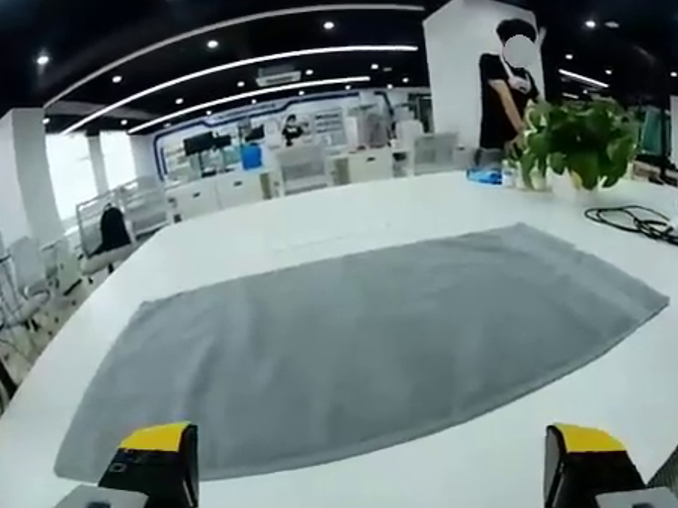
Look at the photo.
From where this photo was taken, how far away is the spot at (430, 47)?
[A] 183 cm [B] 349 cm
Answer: B
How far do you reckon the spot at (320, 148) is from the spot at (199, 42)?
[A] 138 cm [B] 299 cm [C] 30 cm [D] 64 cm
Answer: B
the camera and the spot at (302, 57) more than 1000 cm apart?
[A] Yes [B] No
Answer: B
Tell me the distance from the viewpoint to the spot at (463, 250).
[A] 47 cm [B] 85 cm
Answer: A
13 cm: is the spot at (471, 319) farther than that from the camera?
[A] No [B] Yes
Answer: B
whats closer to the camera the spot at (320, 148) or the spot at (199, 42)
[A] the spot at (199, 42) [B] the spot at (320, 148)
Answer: B
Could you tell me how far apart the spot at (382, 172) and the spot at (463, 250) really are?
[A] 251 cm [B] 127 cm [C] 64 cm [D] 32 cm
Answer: A
